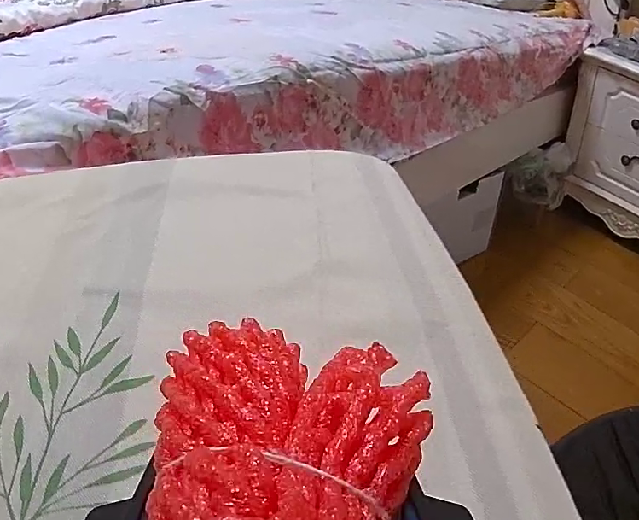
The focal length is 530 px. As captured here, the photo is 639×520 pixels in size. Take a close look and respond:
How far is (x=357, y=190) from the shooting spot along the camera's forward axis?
0.318m

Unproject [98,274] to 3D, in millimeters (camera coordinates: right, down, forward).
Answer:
(-109, 5, 245)

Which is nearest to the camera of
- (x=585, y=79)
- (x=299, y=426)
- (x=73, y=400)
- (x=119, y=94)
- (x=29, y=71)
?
(x=299, y=426)

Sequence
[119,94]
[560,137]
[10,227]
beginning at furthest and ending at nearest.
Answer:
[560,137] → [119,94] → [10,227]

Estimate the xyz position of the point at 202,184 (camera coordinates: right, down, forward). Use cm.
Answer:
(-7.1, -4.7, 31.8)

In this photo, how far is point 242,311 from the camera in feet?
0.740

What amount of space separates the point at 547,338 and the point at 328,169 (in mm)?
975

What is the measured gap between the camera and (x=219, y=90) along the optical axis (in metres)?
0.602

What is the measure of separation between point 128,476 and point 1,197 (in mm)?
249

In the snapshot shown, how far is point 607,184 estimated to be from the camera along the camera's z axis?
56.54 inches

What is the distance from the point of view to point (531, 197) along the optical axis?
143.2 centimetres

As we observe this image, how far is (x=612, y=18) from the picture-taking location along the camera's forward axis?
1475 mm

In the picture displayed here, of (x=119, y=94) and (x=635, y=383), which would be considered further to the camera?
(x=635, y=383)

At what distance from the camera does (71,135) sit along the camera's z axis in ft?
1.577

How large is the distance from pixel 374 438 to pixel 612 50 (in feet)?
5.514

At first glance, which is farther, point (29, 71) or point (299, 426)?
point (29, 71)

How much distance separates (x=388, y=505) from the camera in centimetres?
8.6

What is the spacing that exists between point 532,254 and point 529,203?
15.5 centimetres

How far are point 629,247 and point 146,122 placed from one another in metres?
1.504

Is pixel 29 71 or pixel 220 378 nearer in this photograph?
pixel 220 378

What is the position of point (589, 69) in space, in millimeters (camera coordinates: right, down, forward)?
(788, -575, 1325)

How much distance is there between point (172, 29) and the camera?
874 mm

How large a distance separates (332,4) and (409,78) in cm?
46.2
